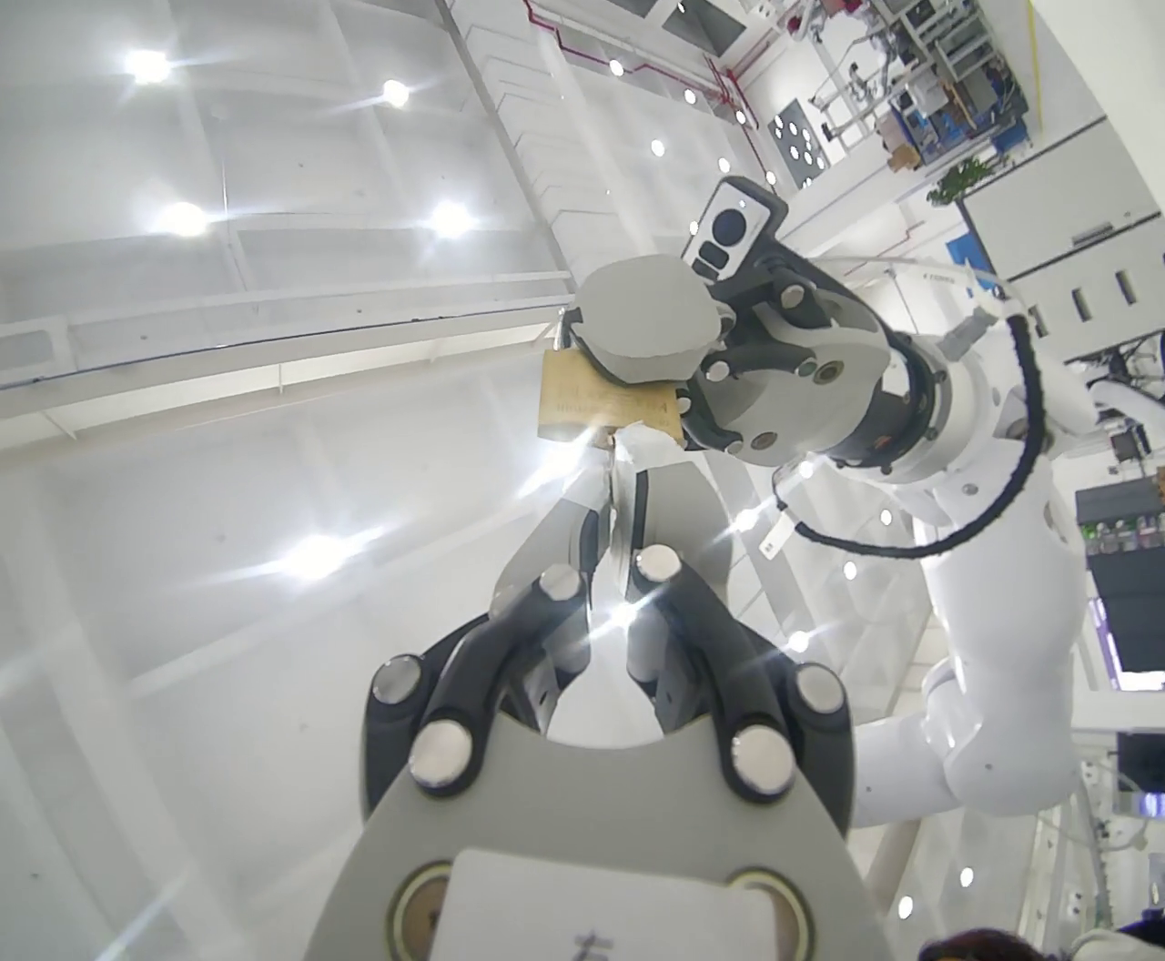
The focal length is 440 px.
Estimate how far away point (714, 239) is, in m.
0.21
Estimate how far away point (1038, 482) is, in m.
0.28
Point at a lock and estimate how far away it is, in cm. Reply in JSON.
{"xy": [584, 400], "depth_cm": 17.0}
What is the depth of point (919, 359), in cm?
25.2
